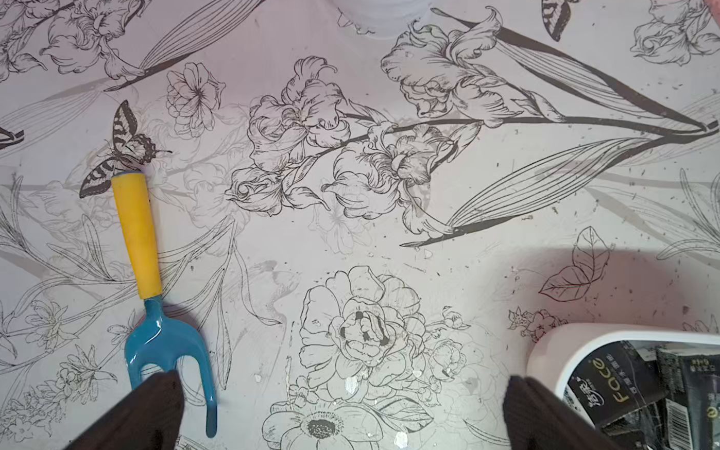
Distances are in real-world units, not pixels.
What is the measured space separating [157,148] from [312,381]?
23.8 cm

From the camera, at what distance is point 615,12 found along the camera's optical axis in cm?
29.2

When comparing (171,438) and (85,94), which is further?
(85,94)

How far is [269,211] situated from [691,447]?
33.7 cm

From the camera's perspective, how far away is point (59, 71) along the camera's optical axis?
1.016 ft

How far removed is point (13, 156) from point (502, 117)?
1.472 ft

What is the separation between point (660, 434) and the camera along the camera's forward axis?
0.268 m

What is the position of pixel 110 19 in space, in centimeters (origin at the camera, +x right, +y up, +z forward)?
(-23.7, 18.3, 30.8)

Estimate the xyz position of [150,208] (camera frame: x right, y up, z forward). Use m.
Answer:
(-0.189, 0.014, 0.307)

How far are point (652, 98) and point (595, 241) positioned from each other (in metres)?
0.123

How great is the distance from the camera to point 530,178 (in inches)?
11.63

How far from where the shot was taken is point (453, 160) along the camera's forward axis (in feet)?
0.977

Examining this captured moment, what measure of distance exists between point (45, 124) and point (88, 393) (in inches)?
9.22

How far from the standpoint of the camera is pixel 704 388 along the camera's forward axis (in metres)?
0.247

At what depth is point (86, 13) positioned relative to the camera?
309mm

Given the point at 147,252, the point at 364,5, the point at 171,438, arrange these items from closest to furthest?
the point at 171,438
the point at 364,5
the point at 147,252

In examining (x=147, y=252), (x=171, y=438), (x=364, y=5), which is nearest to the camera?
(x=171, y=438)

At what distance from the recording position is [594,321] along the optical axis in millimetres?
295

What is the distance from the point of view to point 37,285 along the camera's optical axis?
0.310 metres

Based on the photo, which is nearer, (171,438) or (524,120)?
(171,438)

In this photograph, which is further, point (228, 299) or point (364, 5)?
point (228, 299)

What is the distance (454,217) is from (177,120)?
0.855ft

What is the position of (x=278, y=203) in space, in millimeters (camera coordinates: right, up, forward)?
(-72, 19, 303)
